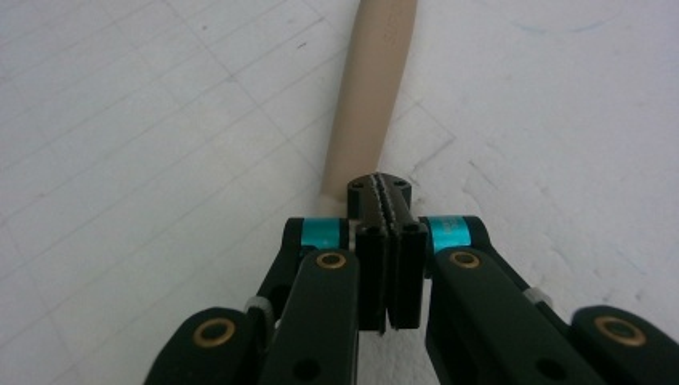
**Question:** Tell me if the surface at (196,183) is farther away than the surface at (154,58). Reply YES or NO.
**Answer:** NO

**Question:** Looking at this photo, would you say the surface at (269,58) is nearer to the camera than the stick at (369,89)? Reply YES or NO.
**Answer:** NO

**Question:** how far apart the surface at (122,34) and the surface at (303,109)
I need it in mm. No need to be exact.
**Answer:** 90 mm

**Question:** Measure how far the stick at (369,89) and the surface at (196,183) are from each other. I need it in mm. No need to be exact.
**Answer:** 69 mm

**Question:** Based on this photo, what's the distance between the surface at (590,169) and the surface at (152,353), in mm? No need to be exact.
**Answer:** 157 mm

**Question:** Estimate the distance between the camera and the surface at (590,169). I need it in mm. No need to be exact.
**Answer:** 123 mm

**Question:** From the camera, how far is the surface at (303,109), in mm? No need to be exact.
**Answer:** 134 mm

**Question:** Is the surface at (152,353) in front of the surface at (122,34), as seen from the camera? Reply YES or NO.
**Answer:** YES

